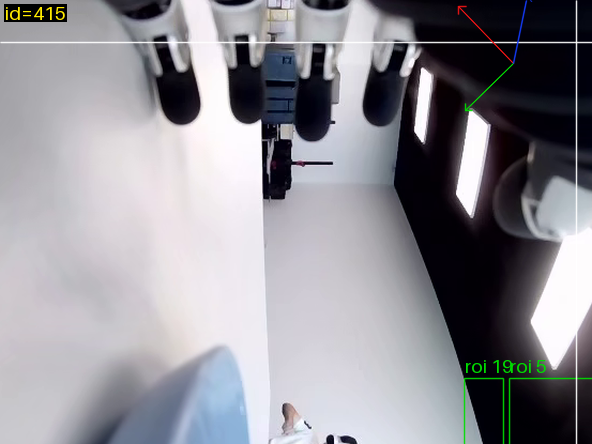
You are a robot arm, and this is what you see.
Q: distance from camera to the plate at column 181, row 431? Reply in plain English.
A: Looks like 6.7 cm.
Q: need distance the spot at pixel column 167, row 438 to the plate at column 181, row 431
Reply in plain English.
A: 0.3 cm or so.
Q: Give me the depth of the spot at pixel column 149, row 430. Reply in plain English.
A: About 7.1 cm from the camera.
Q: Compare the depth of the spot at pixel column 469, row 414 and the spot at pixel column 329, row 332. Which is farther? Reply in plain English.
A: the spot at pixel column 329, row 332
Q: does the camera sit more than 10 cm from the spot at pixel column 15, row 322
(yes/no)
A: no
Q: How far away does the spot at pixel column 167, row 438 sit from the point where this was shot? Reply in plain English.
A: Estimated at 6.5 cm.
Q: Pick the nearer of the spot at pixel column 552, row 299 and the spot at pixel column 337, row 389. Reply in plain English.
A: The closer one is the spot at pixel column 552, row 299.
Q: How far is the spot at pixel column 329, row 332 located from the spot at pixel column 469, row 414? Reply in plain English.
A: 123.8 cm
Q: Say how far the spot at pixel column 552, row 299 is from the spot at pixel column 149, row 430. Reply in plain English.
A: The distance is about 250.6 cm.
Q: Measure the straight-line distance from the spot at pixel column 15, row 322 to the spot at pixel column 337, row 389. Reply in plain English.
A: I get 305.6 cm.
